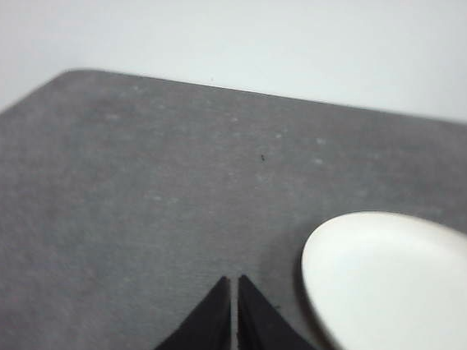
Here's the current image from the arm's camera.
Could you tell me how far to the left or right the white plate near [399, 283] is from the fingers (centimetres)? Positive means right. 13.6
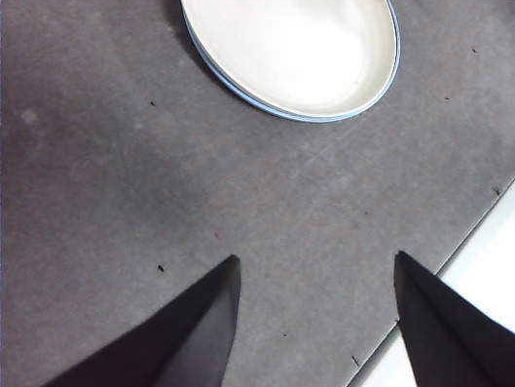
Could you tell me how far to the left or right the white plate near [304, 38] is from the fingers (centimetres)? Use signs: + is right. -1.5
